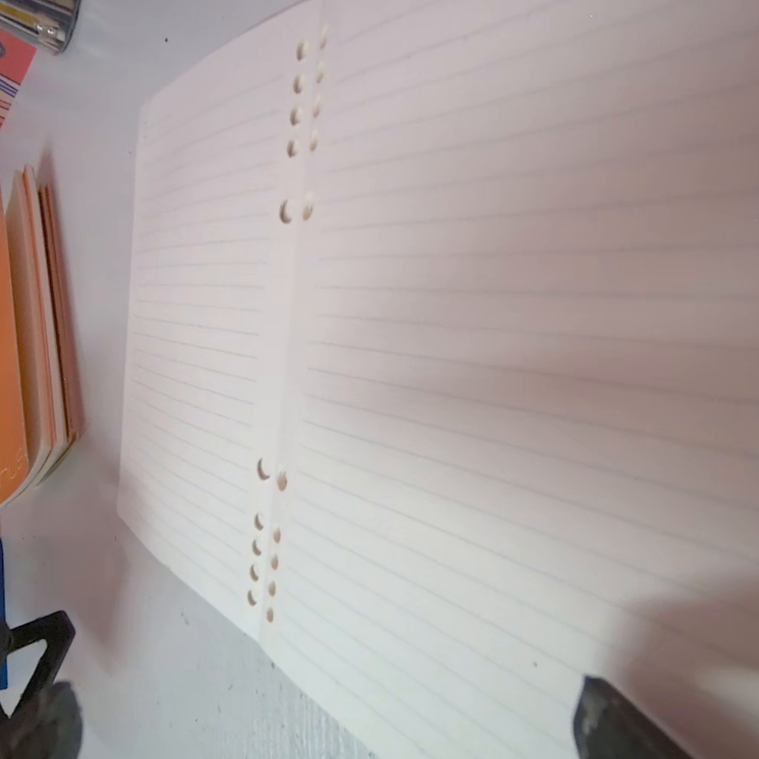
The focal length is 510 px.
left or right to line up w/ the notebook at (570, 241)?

right

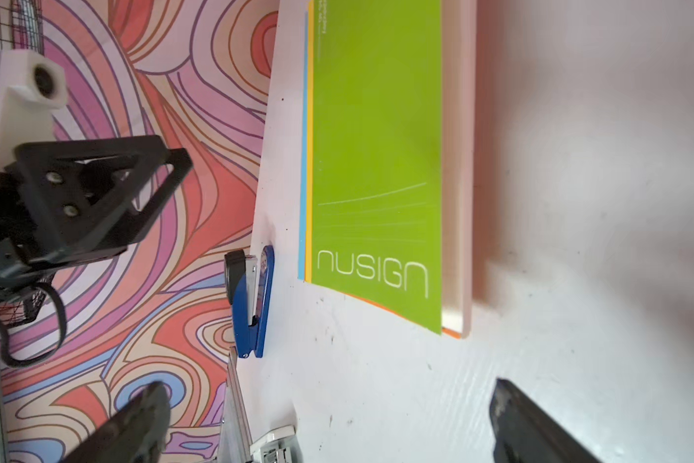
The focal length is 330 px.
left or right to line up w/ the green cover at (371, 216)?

right

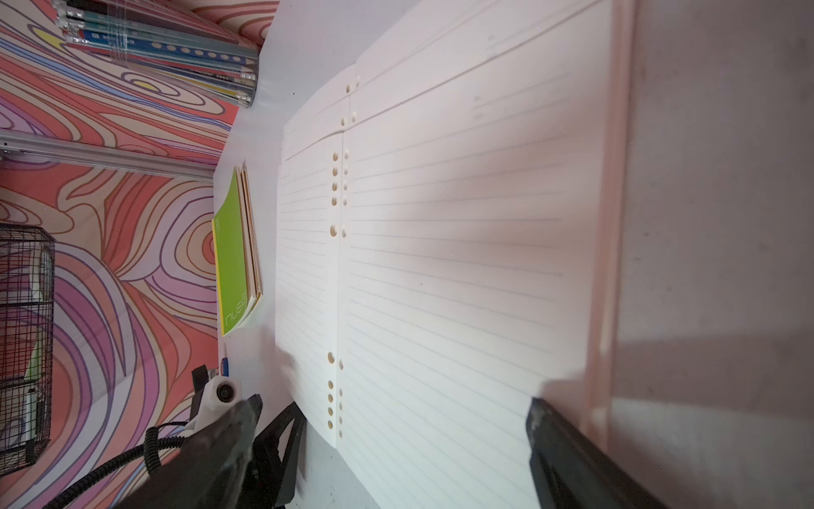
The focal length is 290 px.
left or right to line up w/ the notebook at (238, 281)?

left

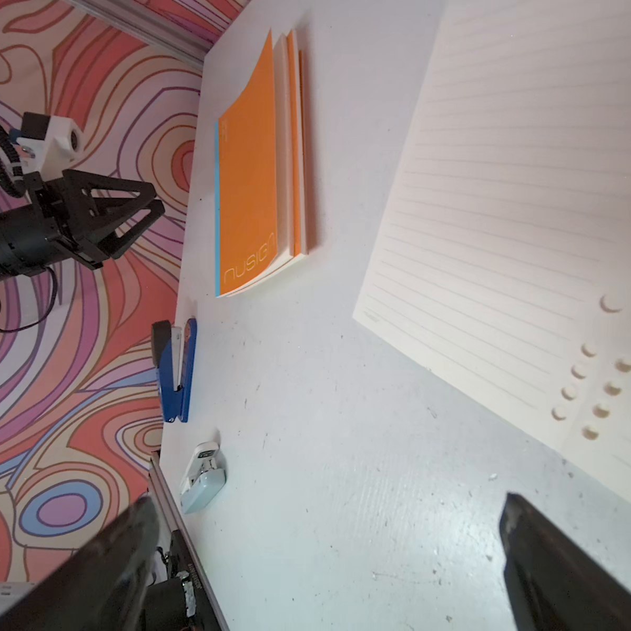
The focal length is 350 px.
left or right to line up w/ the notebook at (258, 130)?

left

